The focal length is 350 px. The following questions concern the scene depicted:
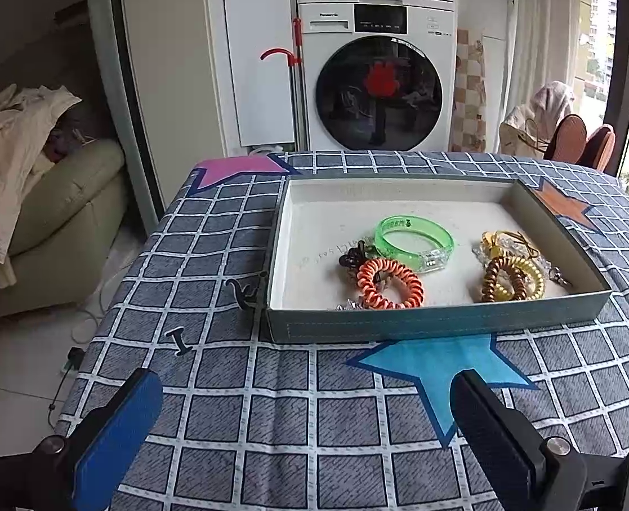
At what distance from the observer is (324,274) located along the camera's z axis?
0.30m

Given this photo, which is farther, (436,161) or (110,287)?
(110,287)

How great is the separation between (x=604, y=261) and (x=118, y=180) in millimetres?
1272

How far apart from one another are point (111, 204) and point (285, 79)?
0.77 metres

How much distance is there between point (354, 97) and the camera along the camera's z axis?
3.987 ft

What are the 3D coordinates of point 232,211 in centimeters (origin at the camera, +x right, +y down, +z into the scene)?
(-9.7, -5.3, 40.6)

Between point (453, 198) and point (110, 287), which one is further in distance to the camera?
point (110, 287)

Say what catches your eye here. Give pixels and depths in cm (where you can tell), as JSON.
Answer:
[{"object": "washing machine", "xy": [378, 75], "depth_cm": 116.5}, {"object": "small dark clip", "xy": [180, 340], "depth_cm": 25.3}, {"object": "shallow grey-green tray", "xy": [436, 325], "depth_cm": 23.0}, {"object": "orange spiral band", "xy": [390, 282]}, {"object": "green bangle", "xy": [414, 235]}]

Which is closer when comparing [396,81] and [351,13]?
[351,13]

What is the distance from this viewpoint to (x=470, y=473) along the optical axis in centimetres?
15.7

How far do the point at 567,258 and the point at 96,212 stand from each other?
104.9 cm

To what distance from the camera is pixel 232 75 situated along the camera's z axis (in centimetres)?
117.8

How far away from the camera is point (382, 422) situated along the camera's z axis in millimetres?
192

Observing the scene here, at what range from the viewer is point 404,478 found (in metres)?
0.16

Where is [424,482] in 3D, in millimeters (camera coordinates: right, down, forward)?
(63, 126, 157)

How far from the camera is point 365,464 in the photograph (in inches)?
6.72

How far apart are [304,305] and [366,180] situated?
0.18 meters

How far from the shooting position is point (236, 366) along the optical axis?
229 millimetres
